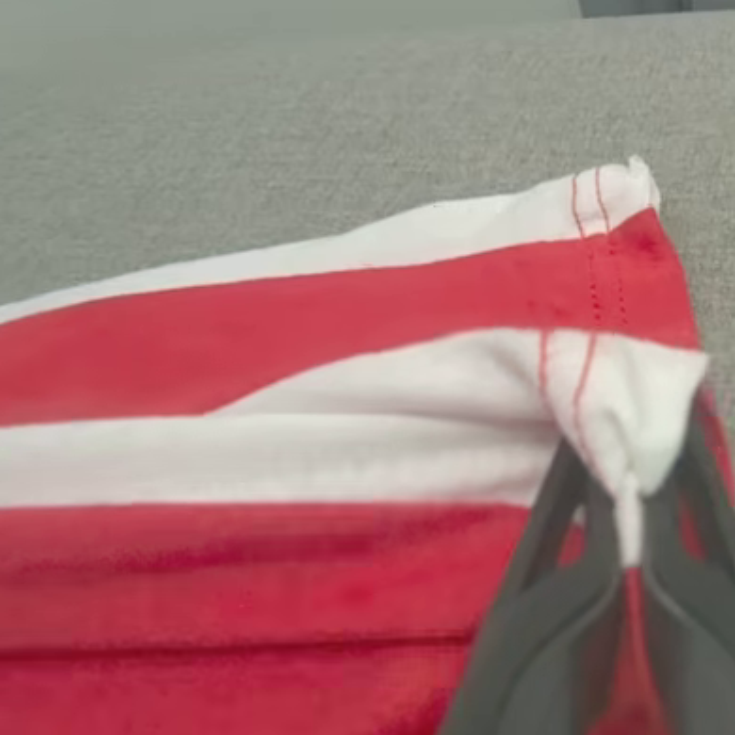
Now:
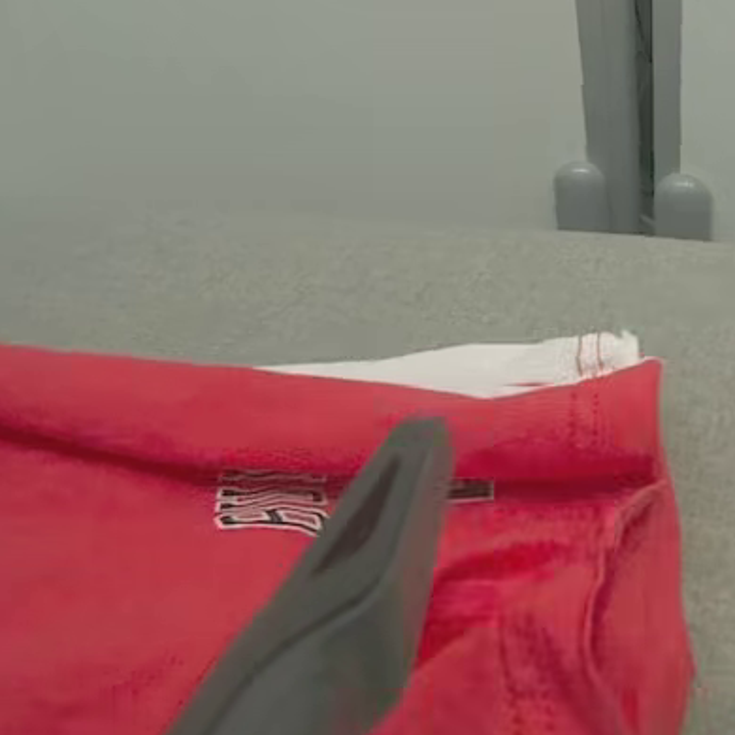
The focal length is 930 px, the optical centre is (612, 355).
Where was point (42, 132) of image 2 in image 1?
out of view
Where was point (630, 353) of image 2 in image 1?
[641, 188]
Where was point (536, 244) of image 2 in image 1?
[531, 44]
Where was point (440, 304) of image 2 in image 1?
[408, 142]
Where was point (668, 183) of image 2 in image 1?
out of view
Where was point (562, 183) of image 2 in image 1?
out of view
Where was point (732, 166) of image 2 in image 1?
out of view
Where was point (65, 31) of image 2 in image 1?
out of view
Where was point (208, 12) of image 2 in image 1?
out of view
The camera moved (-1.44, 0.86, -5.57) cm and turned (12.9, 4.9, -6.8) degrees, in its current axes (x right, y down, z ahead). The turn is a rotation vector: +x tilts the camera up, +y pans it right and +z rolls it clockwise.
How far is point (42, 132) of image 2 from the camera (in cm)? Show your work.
Same point in image 1: out of view, so can't triangulate
Depth by eye ≈ 74.6 cm
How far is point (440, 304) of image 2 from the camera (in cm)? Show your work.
Same point in image 1: (408, 142)
Lens distortion: small
Without the rotation = (408, 142) rotated by (-12.9, -4.9, 6.8) degrees = (344, 325)
Disparity in x = 344 - 440 = -96 px
Pixels from centre = 344 - 612 = -268 px
Depth = (focal length × move right - pixels from centre × move ahead) / disparity = (930 × (-1.44) - (-268) × (-5.57)) / (-96) = (-1339.2 - 1492.76) / (-96) = -2831.96 / (-96) = 29.5 cm
